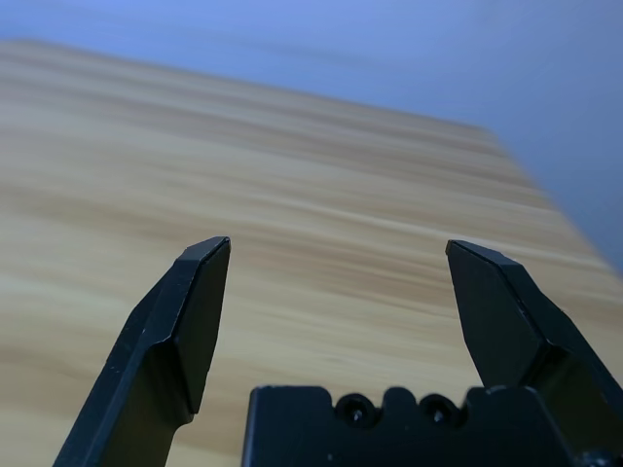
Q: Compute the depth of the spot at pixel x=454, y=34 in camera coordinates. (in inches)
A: 25.9in
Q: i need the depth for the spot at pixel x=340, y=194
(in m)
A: 0.513m
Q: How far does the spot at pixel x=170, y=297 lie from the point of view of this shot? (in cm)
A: 9.0cm
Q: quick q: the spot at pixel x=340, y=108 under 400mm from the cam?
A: No
